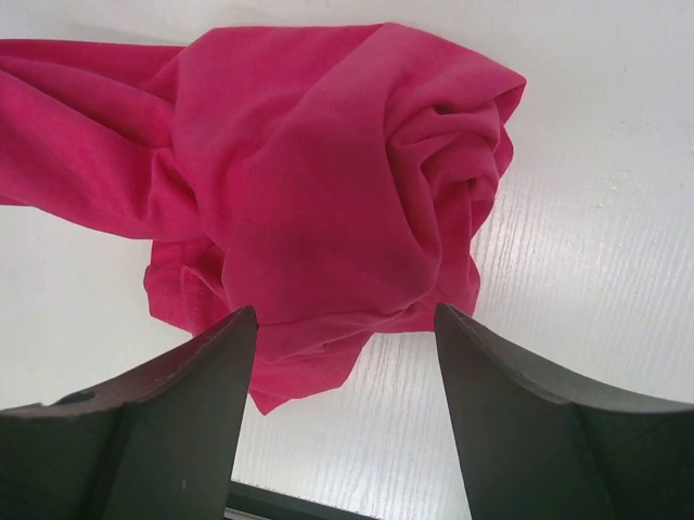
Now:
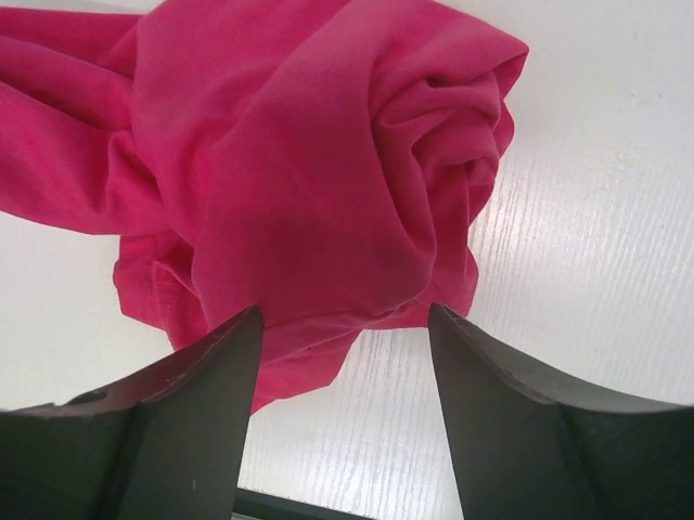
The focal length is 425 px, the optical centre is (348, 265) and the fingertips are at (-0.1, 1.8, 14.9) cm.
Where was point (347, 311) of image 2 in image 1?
[360, 310]
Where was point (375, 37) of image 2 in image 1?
[390, 70]
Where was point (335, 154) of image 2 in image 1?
[354, 171]
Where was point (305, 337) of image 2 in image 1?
[321, 333]
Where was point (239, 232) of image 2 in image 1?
[266, 238]
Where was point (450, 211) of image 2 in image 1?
[455, 223]
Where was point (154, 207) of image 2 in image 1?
[190, 216]
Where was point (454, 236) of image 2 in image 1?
[458, 245]
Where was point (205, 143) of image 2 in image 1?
[237, 159]
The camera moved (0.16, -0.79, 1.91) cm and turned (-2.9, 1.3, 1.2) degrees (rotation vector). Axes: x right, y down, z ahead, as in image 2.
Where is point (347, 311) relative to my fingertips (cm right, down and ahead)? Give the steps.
In image 1: (360, 310)
Lens distortion: small
Corrected for the turn = (360, 310) rotated by (2.9, -1.3, -1.2) degrees = (351, 288)
Parallax in y = 288 - 311 = -23 px
Pixels from centre = 288 - 265 = 23 px
Depth = (focal length × move down - pixels from centre × move ahead) / parallax = (425 × (-0.79) - 23 × 1.91) / (-23) = (-335.75 - 43.93) / (-23) = -379.68 / (-23) = 16.5 cm
Right of the camera = (x - centre x) × depth / focal length = (347 - 348) × 16.5 / 425 = 0.0 cm
Down from the camera = (y - centre y) × depth / focal length = (311 - 265) × 16.5 / 425 = 1.8 cm
From the fingertips = (right, down, depth) - fingertips = (0.0, 1.8, 16.5) - (-0.1, 1.8, 14.9) = (0.1, 0.0, 1.6) cm
If I closed now, would that point be between the fingertips? maybe
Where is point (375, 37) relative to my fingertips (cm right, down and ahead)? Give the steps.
In image 1: (390, 70)
Lens distortion: small
Corrected for the turn = (390, 70) rotated by (2.9, -1.3, -1.2) degrees = (377, 43)
Parallax in y = 43 - 37 = 6 px, too small to triangulate
Depth by eye ≈ 14.2 cm
Right of the camera = (x - centre x) × depth / focal length = (375 - 348) × 14.2 / 425 = 0.9 cm
Down from the camera = (y - centre y) × depth / focal length = (37 - 265) × 14.2 / 425 = -7.6 cm
From the fingertips = (right, down, depth) - fingertips = (0.9, -7.6, 14.2) - (-0.1, 1.8, 14.9) = (1.0, -9.4, -0.7) cm
If I closed now, would that point be between the fingertips? no
